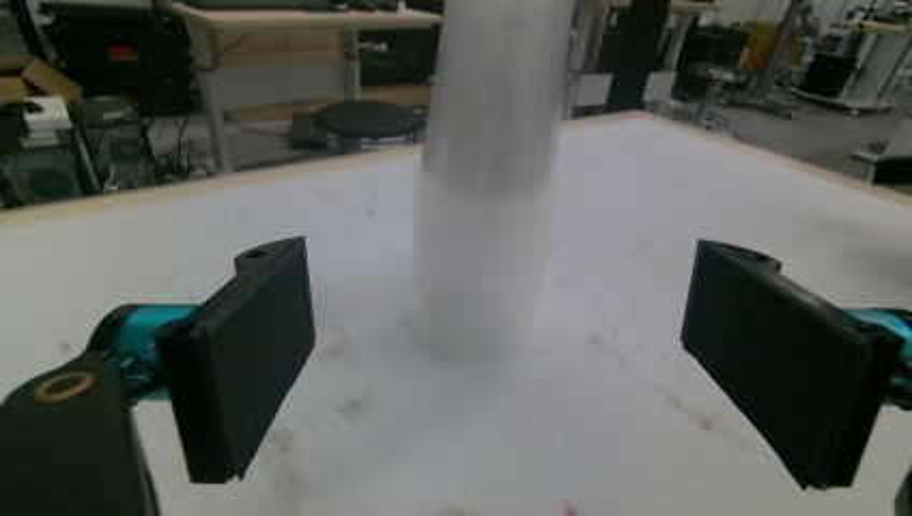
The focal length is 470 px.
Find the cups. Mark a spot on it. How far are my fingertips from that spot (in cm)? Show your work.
Where the fingertips would meet: at (496, 288), depth ≈ 11.4 cm
Cups: at (485, 216), depth ≈ 20.9 cm
Ahead = object depth - fingertip depth = 20.9 - 11.4 = 9.5 cm
Right of the fingertips ≈ 0.3 cm
Down from the fingertips ≈ -2.6 cm
Total distance = √(ahead² + right² + down²) = √(9.5² + 0.3² + (-2.6)²) = 9.9 cm
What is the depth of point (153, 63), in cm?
217.8
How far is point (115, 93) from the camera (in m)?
2.17
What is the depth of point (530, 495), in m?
0.19
